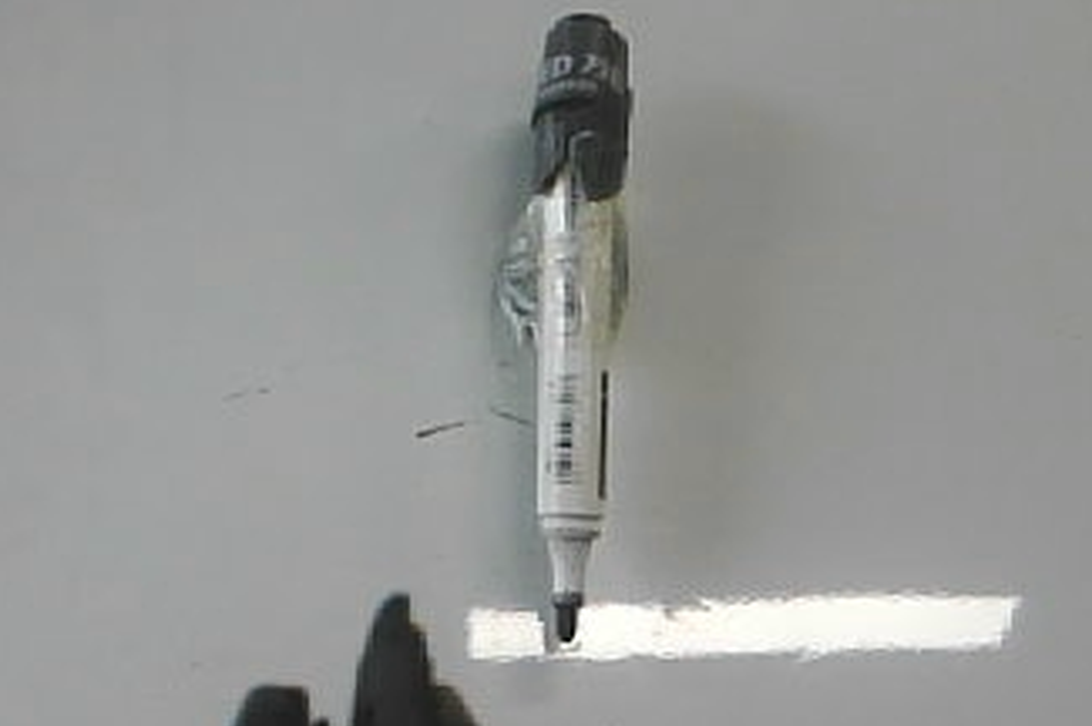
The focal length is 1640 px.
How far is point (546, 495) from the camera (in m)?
0.352
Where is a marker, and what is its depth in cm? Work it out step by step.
Location: (582, 95)
Opposite edges: (568, 643), (581, 15)
Size in pixels = √((581 − 568)² + (643 − 15)²) = 628 px
Actual size ≈ 13.8 cm
Distance from the camera = focal length × actual size / size in pixels = 1640 × 13.8 / 628 = 36.0 cm
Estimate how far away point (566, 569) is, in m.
0.351
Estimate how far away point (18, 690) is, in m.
0.365
